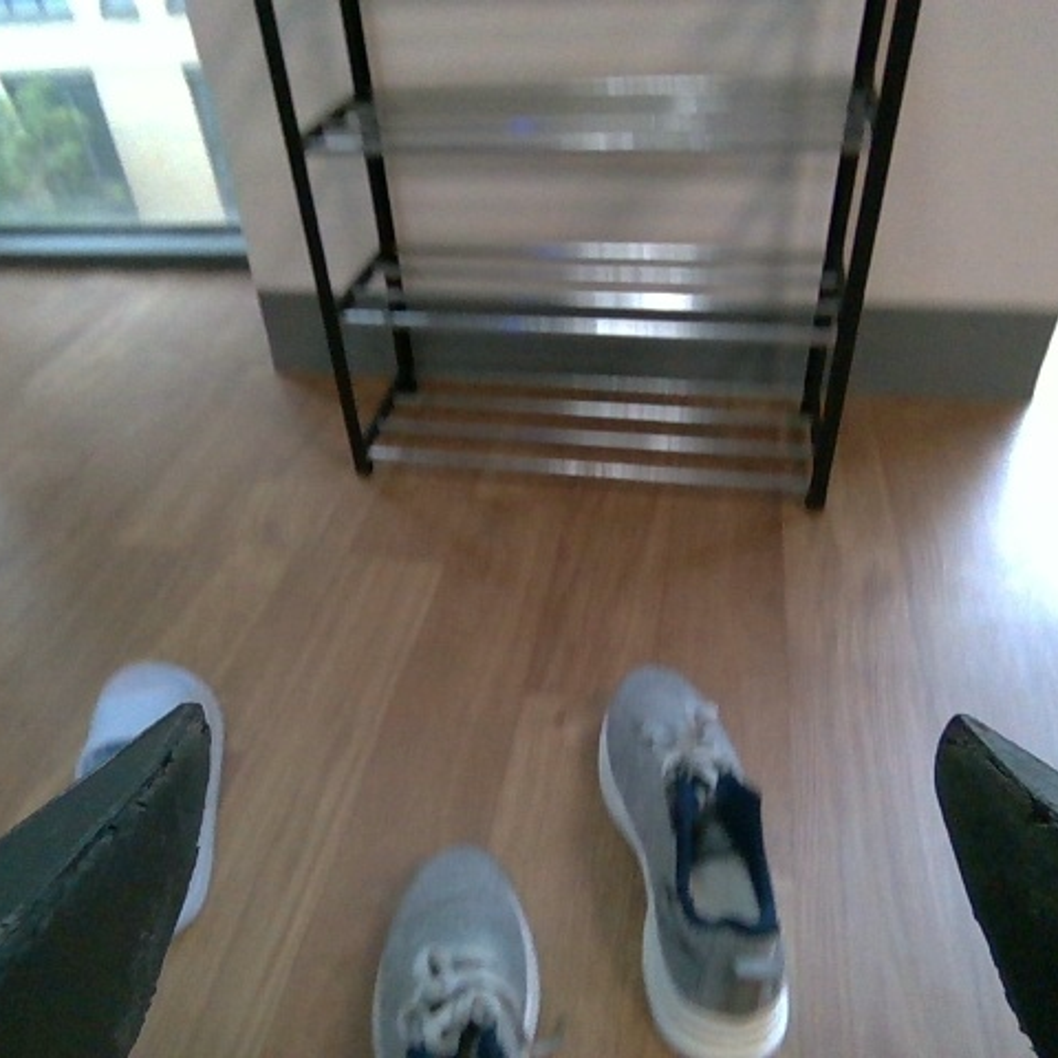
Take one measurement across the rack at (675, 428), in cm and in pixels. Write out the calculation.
True size ≈ 55.4 cm
Edges: (309, 254), (871, 254)
Size in the image = 871 - 309 = 562 px
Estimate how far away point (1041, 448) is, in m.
0.971
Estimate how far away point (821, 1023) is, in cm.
53.7
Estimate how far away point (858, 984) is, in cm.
55.4
